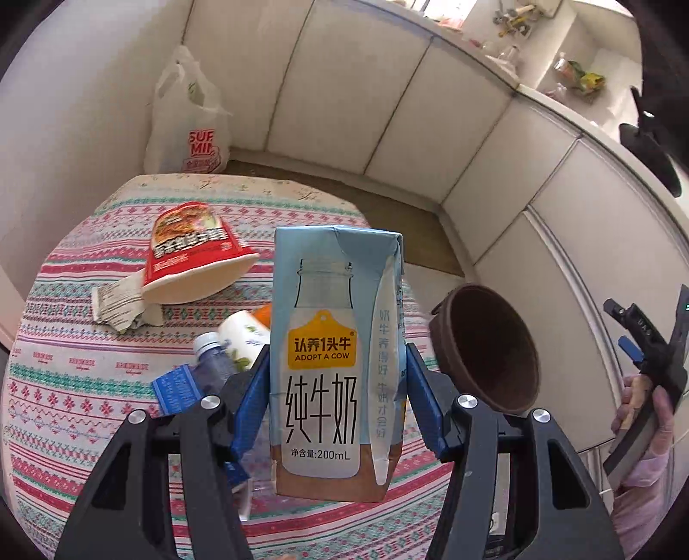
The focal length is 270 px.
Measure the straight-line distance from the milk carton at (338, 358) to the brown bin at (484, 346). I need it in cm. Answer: In the real scene, the milk carton at (338, 358) and the brown bin at (484, 346) are separated by 56.8 centimetres, point to point.
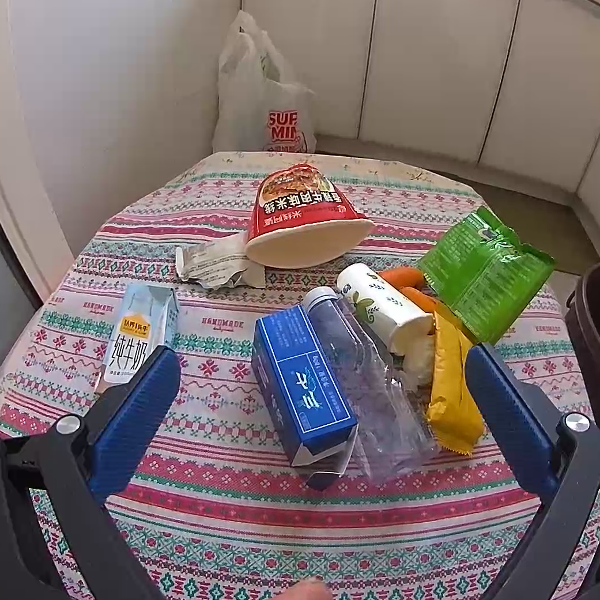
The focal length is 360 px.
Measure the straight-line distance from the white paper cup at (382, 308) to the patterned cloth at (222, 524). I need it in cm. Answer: In the real scene, the white paper cup at (382, 308) and the patterned cloth at (222, 524) are separated by 21.2 centimetres, point to point.
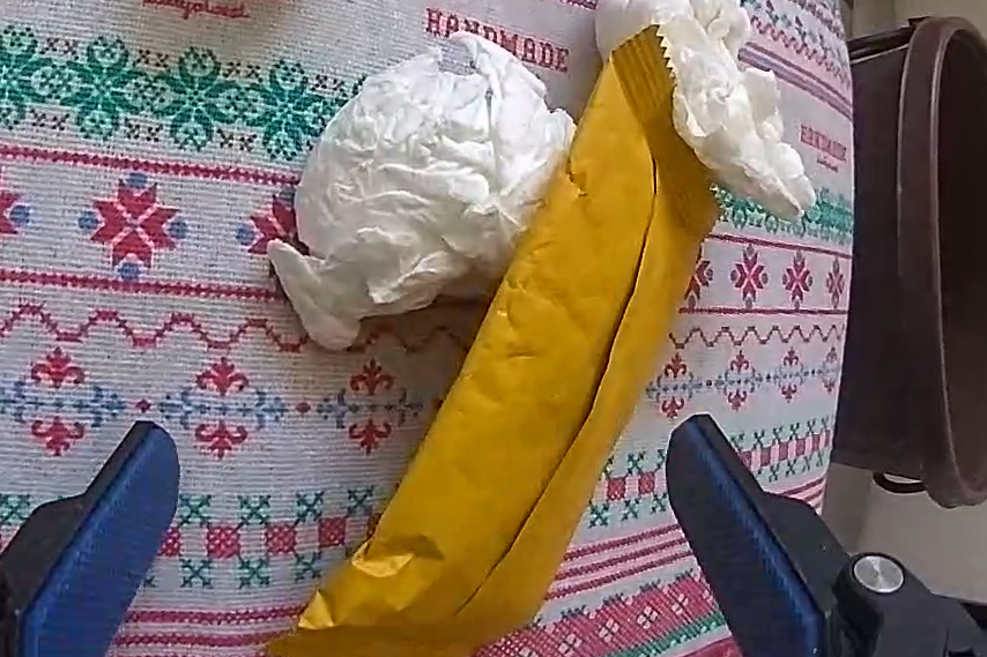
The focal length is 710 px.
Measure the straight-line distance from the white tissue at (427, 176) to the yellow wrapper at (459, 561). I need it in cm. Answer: In the real scene, the white tissue at (427, 176) and the yellow wrapper at (459, 561) are separated by 6.5 centimetres, point to point.
